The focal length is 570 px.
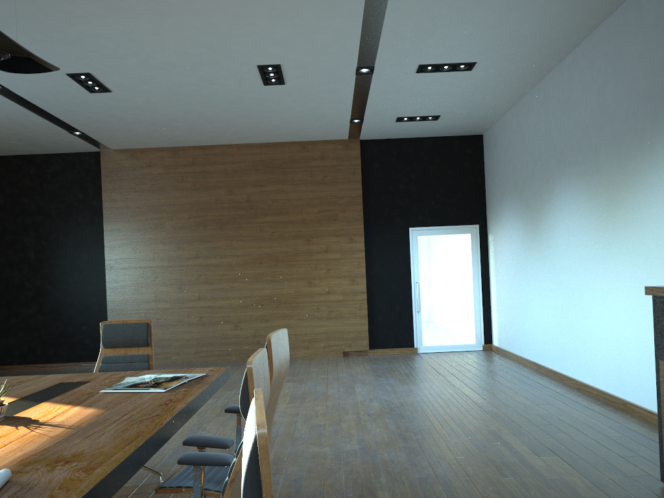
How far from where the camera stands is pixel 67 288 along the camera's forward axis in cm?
988

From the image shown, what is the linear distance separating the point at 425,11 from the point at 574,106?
218 cm

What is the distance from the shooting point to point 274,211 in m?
9.79

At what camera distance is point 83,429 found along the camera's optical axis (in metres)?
2.36

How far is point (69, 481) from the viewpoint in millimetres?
1735

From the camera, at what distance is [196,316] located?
9779mm

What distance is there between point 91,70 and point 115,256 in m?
4.21

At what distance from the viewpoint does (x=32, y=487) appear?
1.70 meters

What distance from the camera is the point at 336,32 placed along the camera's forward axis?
5502 mm

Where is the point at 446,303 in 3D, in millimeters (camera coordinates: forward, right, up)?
(9918, 1976, -488)

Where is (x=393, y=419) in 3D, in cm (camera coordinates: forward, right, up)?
(544, 58, -137)

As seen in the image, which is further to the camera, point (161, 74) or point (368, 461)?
point (161, 74)

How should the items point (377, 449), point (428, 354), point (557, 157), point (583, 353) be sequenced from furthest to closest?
1. point (428, 354)
2. point (557, 157)
3. point (583, 353)
4. point (377, 449)

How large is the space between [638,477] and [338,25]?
4419 mm

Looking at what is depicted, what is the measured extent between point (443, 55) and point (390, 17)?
118 cm

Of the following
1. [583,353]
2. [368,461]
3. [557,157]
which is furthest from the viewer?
[557,157]

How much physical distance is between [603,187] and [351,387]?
11.9 ft

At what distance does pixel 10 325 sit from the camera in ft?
32.4

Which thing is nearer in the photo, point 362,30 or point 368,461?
point 368,461

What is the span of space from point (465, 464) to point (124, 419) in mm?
2548

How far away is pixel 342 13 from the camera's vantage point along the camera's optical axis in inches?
201

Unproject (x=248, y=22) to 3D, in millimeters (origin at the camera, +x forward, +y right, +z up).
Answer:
(5197, -760, 2291)

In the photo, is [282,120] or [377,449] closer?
[377,449]
